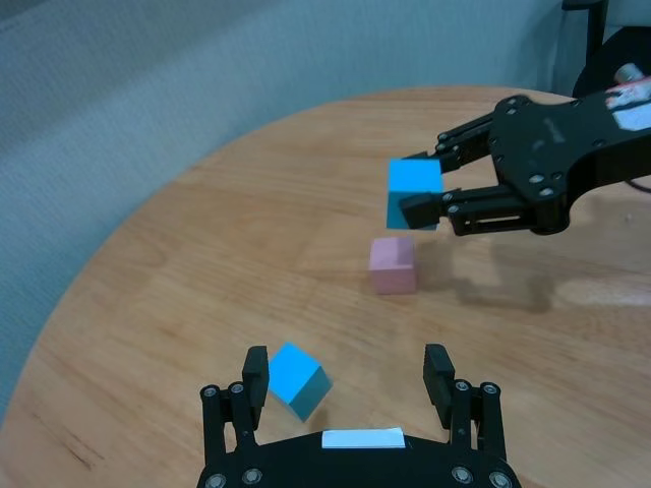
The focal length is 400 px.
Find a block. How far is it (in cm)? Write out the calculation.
Location: (299, 383)
Endpoints: (273, 359), (319, 400)
Size in pixels = √((319 − 273)² + (400 − 359)²) = 62 px
Real size ≈ 3.9 cm
Depth = focal length × real size / size in pixels = 400 × 3.9 / 62 = 25.2 cm
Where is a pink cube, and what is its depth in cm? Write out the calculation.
Location: (392, 264)
Endpoints: (392, 237), (392, 293)
Size in pixels = 293 − 237 = 56 px
Real size ≈ 4.1 cm
Depth = focal length × real size / size in pixels = 400 × 4.1 / 56 = 29.3 cm
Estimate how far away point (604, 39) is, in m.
1.071
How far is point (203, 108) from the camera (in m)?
0.497
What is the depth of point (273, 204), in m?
0.412
